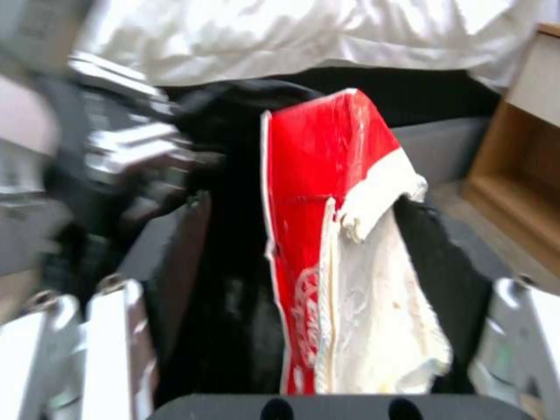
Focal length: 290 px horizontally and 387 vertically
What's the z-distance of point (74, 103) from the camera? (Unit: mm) 160
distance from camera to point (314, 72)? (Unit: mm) 660
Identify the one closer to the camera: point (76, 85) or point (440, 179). point (76, 85)
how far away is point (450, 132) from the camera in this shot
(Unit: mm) 947
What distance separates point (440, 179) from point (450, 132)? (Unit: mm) 141
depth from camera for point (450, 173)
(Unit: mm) 1044
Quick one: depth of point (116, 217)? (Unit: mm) 160
